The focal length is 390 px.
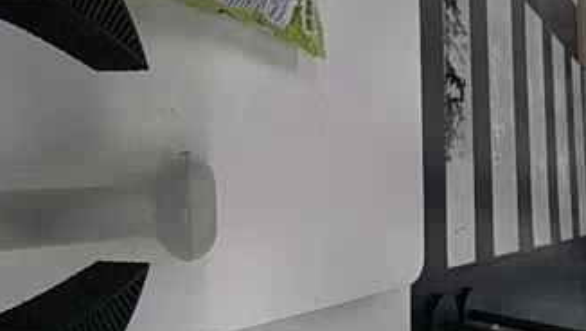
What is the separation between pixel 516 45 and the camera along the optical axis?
11.060 ft

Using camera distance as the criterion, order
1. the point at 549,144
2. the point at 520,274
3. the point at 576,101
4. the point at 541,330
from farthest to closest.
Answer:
1. the point at 576,101
2. the point at 549,144
3. the point at 520,274
4. the point at 541,330

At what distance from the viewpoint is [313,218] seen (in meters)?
0.390

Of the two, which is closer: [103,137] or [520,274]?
[103,137]

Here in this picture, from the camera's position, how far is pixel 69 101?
24.1cm

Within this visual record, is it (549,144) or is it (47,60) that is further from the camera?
(549,144)

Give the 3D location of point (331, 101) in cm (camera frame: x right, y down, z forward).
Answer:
(4.1, -6.8, 41.9)

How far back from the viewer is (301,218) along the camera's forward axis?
37.7 cm

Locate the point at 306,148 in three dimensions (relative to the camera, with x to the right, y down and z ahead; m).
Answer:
(0.013, -0.017, 0.388)

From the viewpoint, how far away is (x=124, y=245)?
10.27 inches

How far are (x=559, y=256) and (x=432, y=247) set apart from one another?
273.8 centimetres

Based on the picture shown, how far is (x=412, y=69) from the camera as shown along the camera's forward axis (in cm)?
54.4

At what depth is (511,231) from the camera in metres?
3.037

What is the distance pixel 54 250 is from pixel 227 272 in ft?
0.422

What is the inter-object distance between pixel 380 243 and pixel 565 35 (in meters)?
5.588

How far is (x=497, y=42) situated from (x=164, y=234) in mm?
3360

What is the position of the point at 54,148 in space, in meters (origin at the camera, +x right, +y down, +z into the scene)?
(-0.146, -0.010, 0.234)

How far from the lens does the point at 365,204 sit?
45.2cm

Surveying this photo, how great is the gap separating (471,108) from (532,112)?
142.7 centimetres

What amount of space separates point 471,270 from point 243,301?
251.8 cm

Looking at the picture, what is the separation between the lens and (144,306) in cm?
26.7

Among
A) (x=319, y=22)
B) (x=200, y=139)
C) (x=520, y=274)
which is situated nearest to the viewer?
(x=200, y=139)

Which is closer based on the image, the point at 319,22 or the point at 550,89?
the point at 319,22
